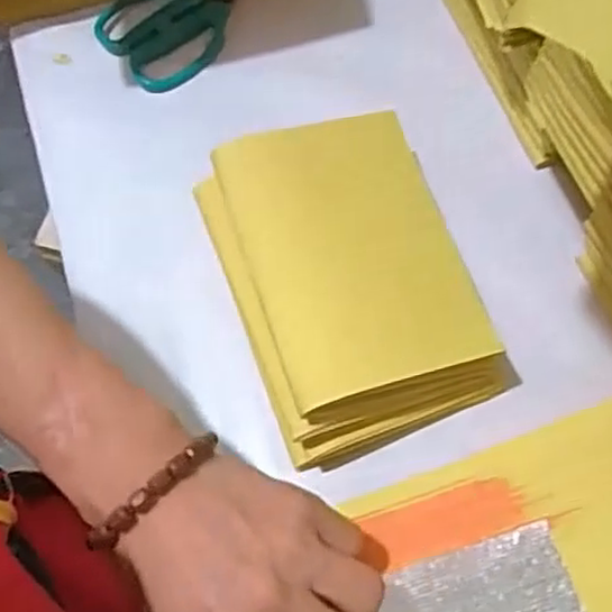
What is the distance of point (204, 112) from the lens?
1.893 feet

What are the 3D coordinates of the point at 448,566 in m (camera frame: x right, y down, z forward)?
(0.065, 0.119, 0.361)

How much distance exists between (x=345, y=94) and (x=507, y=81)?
0.116 meters

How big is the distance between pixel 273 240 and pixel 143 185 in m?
0.189

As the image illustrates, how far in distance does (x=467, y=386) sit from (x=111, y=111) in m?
0.324

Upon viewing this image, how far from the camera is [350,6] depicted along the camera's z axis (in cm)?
57.5

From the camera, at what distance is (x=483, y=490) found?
0.372 meters

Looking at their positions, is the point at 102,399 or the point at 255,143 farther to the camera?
the point at 255,143

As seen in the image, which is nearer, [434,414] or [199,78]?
[434,414]

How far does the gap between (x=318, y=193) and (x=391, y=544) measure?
19.1 centimetres

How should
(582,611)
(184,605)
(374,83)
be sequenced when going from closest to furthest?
(184,605) → (582,611) → (374,83)

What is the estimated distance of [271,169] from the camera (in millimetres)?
445

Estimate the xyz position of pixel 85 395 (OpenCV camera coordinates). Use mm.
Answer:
(-85, 35, 314)

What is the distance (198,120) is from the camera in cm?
58.0

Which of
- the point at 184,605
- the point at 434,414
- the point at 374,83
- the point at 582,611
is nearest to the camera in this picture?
the point at 184,605

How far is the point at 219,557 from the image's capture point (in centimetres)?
29.5

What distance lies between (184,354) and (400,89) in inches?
10.32

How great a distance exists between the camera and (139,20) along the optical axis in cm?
56.8

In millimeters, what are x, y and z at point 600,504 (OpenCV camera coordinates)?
(134, 91, 357)

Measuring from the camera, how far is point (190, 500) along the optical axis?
12.09 inches

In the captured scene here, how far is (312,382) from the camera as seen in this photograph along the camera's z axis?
15.32 inches

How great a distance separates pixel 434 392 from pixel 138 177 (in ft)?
0.956

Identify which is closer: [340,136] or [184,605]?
[184,605]
